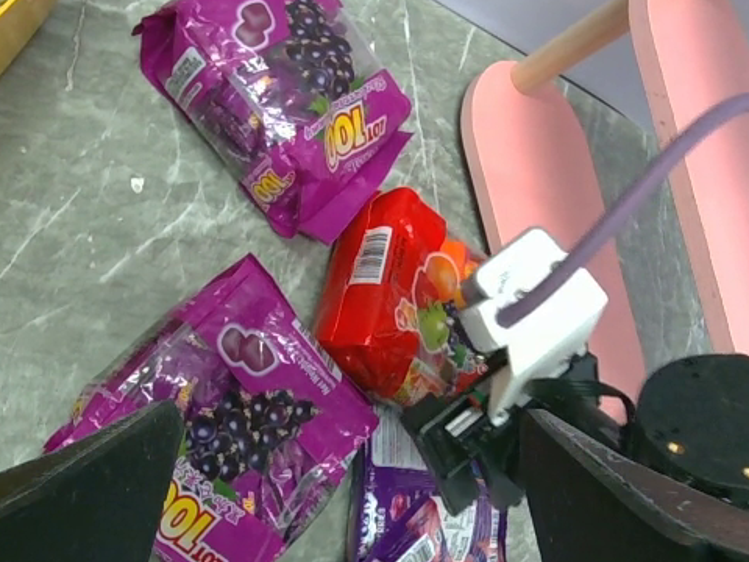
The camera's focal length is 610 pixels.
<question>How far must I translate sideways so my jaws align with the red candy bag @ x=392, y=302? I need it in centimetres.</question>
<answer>It comes to 1.7 centimetres to the right.</answer>
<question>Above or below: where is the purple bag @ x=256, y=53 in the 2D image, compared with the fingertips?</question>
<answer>In the 2D image, the purple bag @ x=256, y=53 is above the fingertips.</answer>
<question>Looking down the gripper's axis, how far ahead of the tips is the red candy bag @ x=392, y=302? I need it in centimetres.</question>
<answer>About 19.7 centimetres.</answer>
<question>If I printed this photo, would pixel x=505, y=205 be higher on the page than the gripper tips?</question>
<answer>Yes.</answer>
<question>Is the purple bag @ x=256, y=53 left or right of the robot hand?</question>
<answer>From what I can see, left.</answer>
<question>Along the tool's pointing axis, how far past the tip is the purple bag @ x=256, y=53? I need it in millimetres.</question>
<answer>Roughly 289 millimetres ahead of the tips.</answer>
